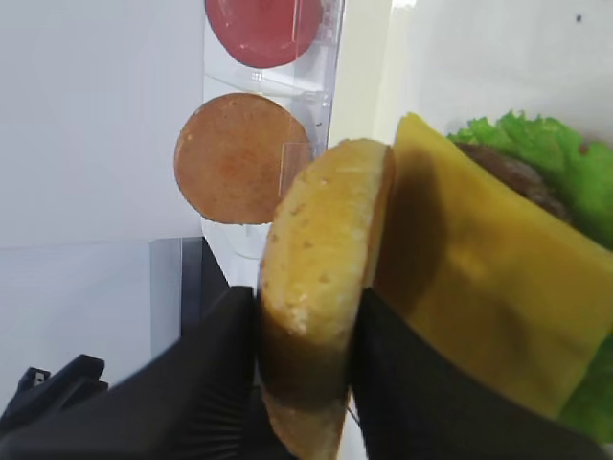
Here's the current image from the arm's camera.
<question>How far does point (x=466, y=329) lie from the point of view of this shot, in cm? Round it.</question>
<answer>14 cm</answer>
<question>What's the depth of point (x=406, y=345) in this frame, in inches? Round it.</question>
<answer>3 in</answer>
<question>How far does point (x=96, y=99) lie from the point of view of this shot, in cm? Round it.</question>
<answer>70 cm</answer>
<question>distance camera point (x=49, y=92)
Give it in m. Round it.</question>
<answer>0.68 m</answer>
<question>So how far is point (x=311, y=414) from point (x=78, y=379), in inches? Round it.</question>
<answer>13 in</answer>
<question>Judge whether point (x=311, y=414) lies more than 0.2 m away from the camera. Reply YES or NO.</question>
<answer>NO</answer>
